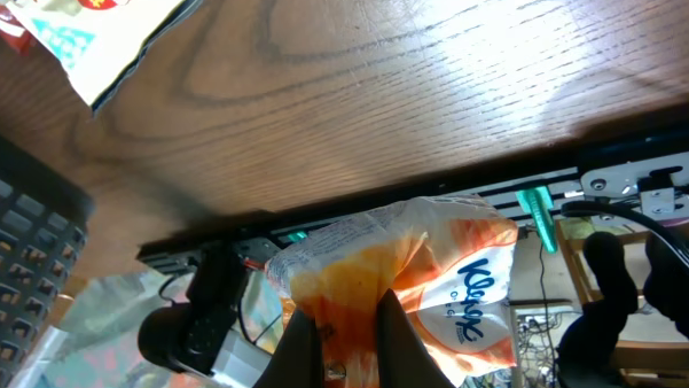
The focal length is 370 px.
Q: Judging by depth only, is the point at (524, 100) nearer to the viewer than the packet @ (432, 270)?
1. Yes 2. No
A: 2
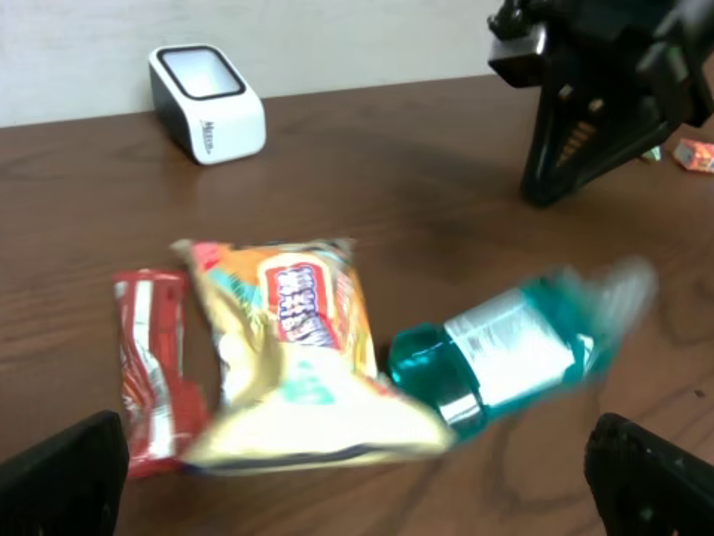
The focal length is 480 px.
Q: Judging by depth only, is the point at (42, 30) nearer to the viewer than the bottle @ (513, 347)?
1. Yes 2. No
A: 2
